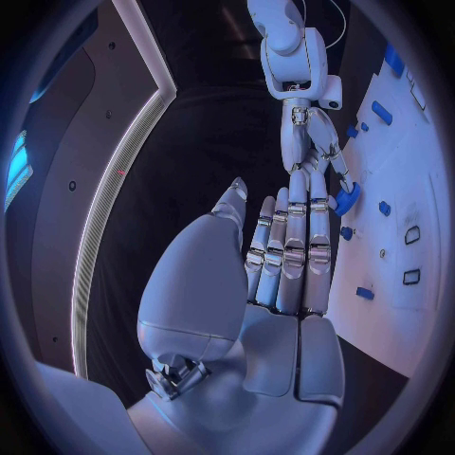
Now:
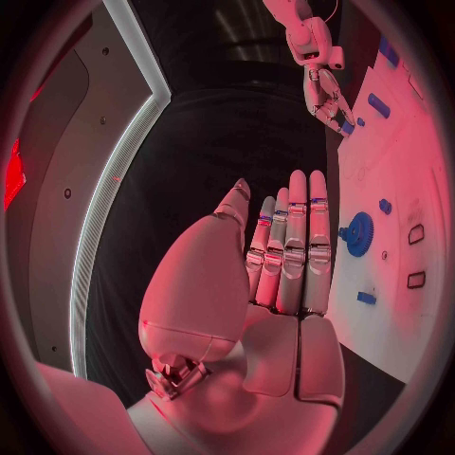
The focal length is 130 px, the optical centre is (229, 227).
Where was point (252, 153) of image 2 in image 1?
[257, 151]
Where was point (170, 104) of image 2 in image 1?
[175, 100]
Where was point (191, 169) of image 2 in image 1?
[195, 165]
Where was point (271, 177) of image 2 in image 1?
[275, 176]
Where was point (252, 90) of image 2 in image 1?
[258, 89]
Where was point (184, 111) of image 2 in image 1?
[189, 107]
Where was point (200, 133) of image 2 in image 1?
[205, 129]
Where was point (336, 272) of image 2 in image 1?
[336, 269]
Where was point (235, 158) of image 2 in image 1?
[240, 156]
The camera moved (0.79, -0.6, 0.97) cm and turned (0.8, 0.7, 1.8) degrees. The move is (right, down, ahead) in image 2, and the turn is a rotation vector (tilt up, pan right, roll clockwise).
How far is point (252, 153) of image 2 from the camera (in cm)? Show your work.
Same point in image 1: (257, 151)
Lens distortion: too large to triangulate
Depth ≈ 60.4 cm
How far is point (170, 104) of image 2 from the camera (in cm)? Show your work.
Same point in image 1: (175, 100)
Lens distortion: too large to triangulate
Depth ≈ 102.3 cm
